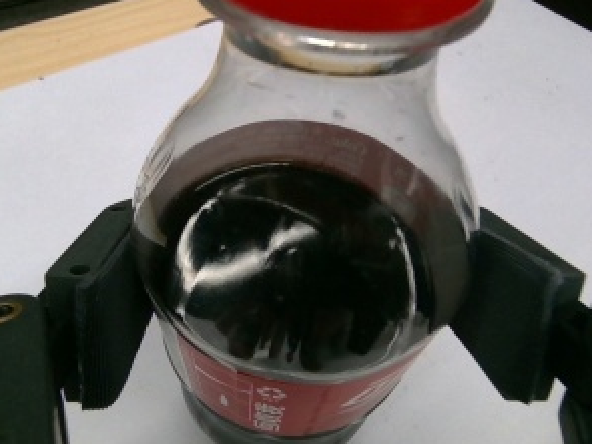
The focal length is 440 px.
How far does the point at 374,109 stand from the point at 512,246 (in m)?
0.04

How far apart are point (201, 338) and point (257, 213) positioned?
2.2 cm

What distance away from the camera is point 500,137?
27.9cm

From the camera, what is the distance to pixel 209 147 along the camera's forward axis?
0.220ft

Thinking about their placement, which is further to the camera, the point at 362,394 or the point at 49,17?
the point at 49,17

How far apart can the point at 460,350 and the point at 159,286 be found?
0.16 m

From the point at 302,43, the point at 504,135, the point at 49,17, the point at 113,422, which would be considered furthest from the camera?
the point at 49,17

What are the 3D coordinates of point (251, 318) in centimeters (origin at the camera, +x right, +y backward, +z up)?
(-0.7, -6.5, -1.4)

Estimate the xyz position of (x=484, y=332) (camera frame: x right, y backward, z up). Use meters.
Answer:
(0.038, -0.092, -0.022)

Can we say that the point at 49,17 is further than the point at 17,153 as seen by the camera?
Yes

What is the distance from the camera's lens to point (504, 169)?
262 mm

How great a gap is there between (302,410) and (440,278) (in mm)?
34

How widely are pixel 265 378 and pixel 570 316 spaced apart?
54 millimetres

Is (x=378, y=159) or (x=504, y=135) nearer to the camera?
(x=378, y=159)

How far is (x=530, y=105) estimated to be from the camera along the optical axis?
0.30 meters

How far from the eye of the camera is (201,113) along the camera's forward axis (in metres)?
0.07

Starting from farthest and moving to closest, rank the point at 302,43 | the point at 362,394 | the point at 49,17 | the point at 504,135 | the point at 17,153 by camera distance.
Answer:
the point at 49,17 > the point at 504,135 > the point at 17,153 > the point at 362,394 > the point at 302,43

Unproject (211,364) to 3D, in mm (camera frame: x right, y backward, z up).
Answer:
(-14, -72, -24)

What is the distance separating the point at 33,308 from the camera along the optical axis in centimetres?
6.7

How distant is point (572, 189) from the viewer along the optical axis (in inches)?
10.25

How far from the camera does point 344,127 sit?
0.203 ft

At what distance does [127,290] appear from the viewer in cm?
8.1

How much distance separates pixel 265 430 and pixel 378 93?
70 millimetres
